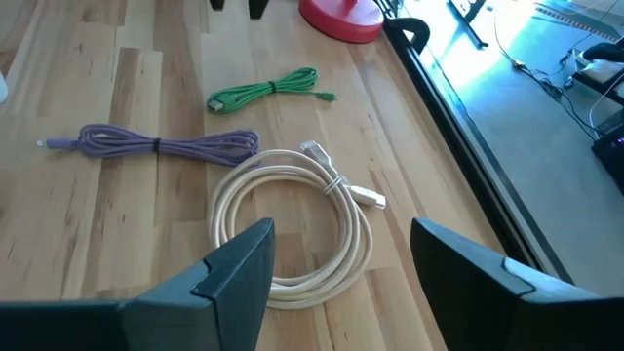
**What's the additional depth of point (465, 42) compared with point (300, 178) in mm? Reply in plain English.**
Behind point (300, 178), at a greater camera distance, sits point (465, 42), by 2406 millimetres.

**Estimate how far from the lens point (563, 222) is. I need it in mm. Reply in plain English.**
The distance between the camera and point (563, 222) comes out to 1756 millimetres.

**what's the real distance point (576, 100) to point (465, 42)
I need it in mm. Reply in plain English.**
distance from point (576, 100) to point (465, 42) is roughly 1047 millimetres

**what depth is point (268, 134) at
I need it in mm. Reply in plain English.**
From where the picture was taken, point (268, 134) is about 354 millimetres away.

